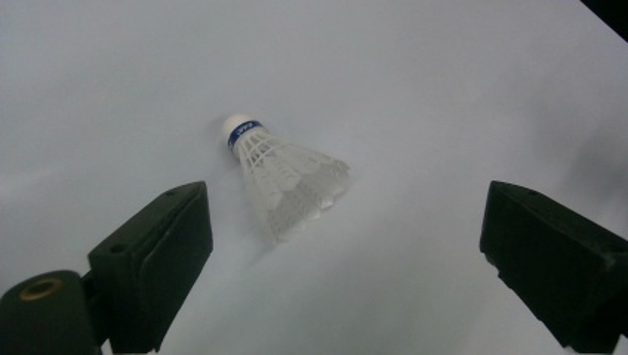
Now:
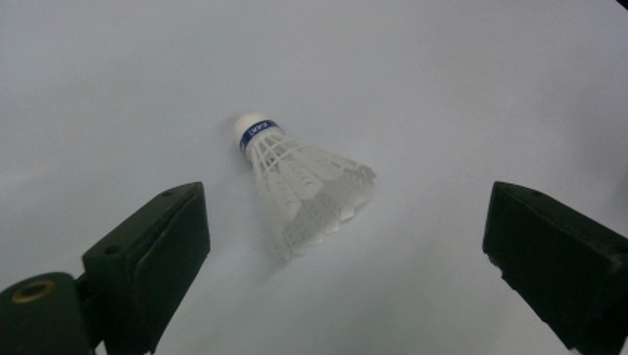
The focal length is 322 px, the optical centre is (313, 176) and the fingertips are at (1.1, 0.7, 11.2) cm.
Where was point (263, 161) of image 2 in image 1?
[250, 158]
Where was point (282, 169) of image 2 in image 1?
[266, 164]
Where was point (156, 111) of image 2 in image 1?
[149, 113]
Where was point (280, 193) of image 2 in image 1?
[265, 185]
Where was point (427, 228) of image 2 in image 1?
[401, 215]
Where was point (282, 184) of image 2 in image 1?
[266, 177]
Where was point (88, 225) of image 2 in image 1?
[90, 221]
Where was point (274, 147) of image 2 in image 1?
[259, 145]
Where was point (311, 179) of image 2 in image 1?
[291, 173]
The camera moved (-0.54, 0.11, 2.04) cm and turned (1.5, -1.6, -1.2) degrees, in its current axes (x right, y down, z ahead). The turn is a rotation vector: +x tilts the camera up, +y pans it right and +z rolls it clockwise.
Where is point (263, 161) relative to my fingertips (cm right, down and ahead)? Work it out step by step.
Same point in image 1: (250, 158)
Lens distortion: small
Without the rotation = (250, 158) rotated by (-1.5, 1.6, 1.2) degrees = (260, 165)
Disparity in y = 165 - 161 = 4 px, too small to triangulate
Estimated depth: about 16.1 cm
Right of the camera = (x - centre x) * depth / focal length = (263 - 313) * 16.1 / 322 = -2.5 cm
Down from the camera = (y - centre y) * depth / focal length = (161 - 176) * 16.1 / 322 = -0.8 cm
Offset = (right, down, depth) - fingertips = (-2.5, -0.8, 16.1) - (1.1, 0.7, 11.2) = (-3.6, -1.5, 4.9) cm
Would closing now pinch that exact spot? no
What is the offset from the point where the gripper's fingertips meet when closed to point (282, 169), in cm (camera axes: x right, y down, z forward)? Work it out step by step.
Same point in image 1: (266, 164)
Lens distortion: small
Without the rotation = (266, 164) rotated by (-1.5, 1.6, 1.2) degrees = (275, 172)
Disparity in x = 275 - 282 = -7 px, too small to triangulate
Estimated depth: about 14.8 cm
Right of the camera = (x - centre x) * depth / focal length = (282 - 313) * 14.8 / 322 = -1.4 cm
Down from the camera = (y - centre y) * depth / focal length = (169 - 176) * 14.8 / 322 = -0.3 cm
Offset = (right, down, depth) - fingertips = (-1.4, -0.3, 14.8) - (1.1, 0.7, 11.2) = (-2.5, -1.0, 3.6) cm
Would closing now pinch that exact spot? no
